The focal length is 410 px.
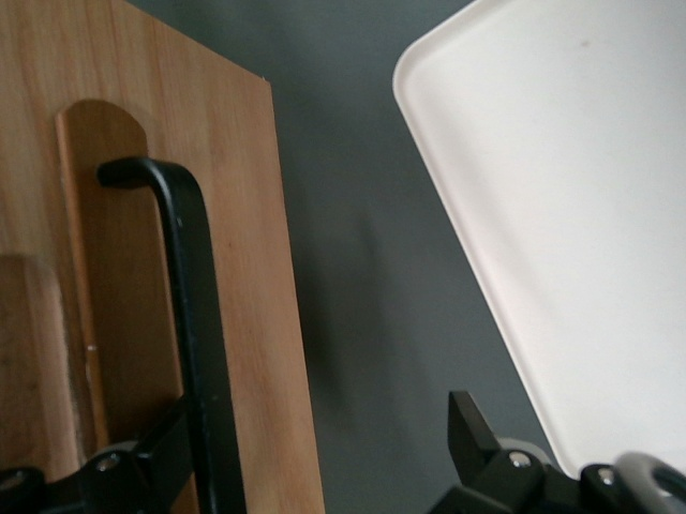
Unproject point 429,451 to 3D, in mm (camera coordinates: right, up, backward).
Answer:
(71, -170, -360)

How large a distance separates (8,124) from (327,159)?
11.30 inches

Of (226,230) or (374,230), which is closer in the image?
(226,230)

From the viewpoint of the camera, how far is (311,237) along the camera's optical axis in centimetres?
39.8

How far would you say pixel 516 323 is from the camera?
1.054ft

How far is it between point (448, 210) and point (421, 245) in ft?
0.123

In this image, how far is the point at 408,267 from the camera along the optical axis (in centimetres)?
35.7

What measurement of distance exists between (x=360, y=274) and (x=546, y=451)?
0.205m

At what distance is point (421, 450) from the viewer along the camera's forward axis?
1.191 feet

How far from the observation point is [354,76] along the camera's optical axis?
36.7cm

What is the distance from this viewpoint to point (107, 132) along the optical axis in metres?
0.134

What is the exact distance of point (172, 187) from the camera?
11.9 cm

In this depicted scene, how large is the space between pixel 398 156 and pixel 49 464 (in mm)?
307

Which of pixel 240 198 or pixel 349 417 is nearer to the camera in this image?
pixel 240 198

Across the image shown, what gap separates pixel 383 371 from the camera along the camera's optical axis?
1.228ft

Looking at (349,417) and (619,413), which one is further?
(349,417)

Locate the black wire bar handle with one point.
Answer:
(194, 311)

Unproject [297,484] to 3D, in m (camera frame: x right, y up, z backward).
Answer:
(-0.024, -0.108, -0.195)
